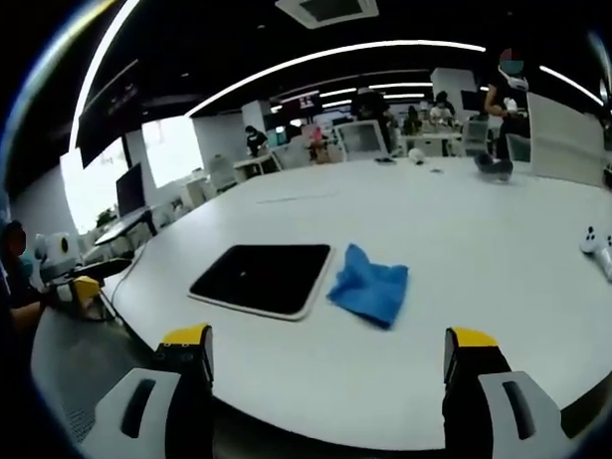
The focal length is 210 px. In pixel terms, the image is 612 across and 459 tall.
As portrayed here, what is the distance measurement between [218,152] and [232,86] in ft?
6.49

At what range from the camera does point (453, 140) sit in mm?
2088

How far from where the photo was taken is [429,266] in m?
0.26

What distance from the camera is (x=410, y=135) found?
2.62 metres

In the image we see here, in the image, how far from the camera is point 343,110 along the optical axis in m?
5.29

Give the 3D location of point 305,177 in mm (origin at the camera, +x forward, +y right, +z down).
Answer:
(982, -6, -245)

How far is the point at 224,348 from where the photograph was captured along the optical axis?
0.684ft

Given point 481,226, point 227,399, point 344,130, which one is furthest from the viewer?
point 344,130

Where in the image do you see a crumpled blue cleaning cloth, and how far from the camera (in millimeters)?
(370, 288), 231 millimeters

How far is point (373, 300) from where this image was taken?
0.21 m

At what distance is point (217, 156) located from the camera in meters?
3.80

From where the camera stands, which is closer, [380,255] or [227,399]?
[227,399]

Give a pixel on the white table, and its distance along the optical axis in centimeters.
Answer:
(466, 251), 25.8 centimeters

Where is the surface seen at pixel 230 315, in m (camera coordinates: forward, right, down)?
(0.261, -0.105, 0.116)

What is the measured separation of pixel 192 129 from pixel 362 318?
6209mm

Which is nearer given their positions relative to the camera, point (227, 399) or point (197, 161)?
point (227, 399)

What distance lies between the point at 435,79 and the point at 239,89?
5.13 m

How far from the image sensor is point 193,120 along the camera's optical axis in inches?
183.75

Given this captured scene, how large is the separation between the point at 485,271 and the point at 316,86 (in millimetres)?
6523
